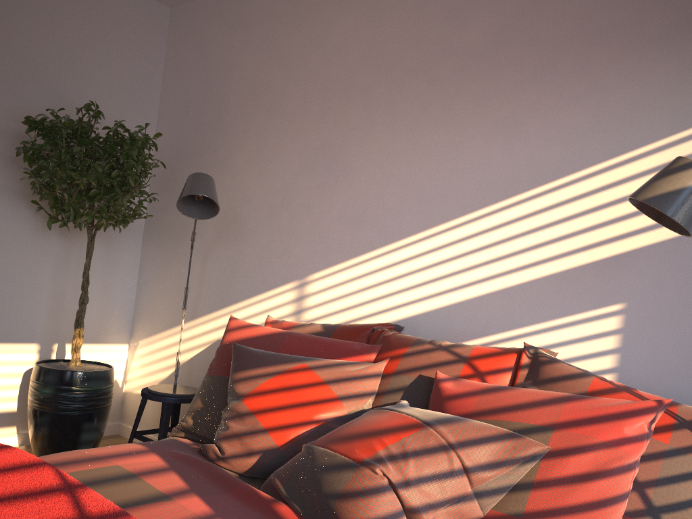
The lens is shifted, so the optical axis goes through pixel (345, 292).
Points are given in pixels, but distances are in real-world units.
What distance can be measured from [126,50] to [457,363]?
3.06 meters

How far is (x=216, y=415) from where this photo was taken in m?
2.31

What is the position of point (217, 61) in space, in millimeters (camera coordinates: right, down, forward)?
(-794, -1430, 3711)

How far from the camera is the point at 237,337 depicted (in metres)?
2.55

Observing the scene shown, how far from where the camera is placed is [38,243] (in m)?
3.53

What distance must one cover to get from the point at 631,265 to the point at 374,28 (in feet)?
5.60

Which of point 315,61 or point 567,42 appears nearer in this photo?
point 567,42

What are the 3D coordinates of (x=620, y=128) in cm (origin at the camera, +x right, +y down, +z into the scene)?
(102, -61, 221)

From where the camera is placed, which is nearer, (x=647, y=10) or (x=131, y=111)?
(x=647, y=10)

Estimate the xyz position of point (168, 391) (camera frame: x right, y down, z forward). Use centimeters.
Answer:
(-95, 53, 321)

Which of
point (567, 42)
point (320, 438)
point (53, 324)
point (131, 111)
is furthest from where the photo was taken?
point (131, 111)

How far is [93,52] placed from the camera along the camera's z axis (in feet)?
12.1

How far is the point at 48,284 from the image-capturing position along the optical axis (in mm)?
3603

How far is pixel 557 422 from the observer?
5.48ft

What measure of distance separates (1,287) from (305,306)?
1.77 meters

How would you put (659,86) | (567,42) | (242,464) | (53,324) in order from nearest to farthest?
(242,464), (659,86), (567,42), (53,324)

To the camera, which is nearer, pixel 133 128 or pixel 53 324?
pixel 53 324

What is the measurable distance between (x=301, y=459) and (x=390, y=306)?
1182 millimetres

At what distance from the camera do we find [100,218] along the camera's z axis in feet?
10.6

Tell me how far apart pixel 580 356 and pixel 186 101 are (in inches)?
115

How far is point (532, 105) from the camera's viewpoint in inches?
95.8

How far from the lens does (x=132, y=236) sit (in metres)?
4.01

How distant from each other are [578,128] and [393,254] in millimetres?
948
